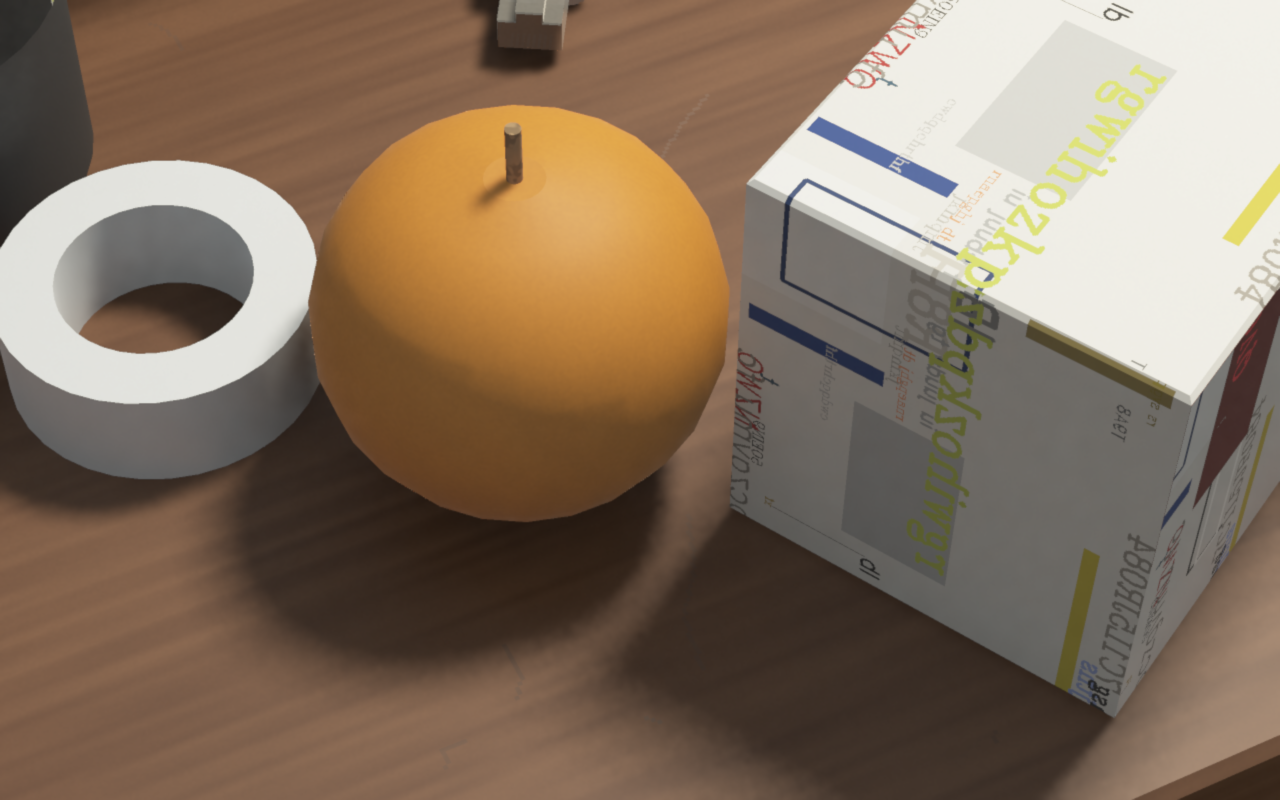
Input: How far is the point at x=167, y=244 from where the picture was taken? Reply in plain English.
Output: The point at x=167, y=244 is at a depth of 47.1 centimeters.
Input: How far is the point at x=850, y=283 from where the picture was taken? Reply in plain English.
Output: The point at x=850, y=283 is at a depth of 39.3 centimeters.
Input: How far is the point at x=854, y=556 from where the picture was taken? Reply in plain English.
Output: The point at x=854, y=556 is at a depth of 43.7 centimeters.
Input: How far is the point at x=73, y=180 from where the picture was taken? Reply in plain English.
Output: The point at x=73, y=180 is at a depth of 48.9 centimeters.
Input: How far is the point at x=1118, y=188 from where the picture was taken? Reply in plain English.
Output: The point at x=1118, y=188 is at a depth of 39.1 centimeters.
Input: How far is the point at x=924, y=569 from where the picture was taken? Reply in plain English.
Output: The point at x=924, y=569 is at a depth of 42.8 centimeters.
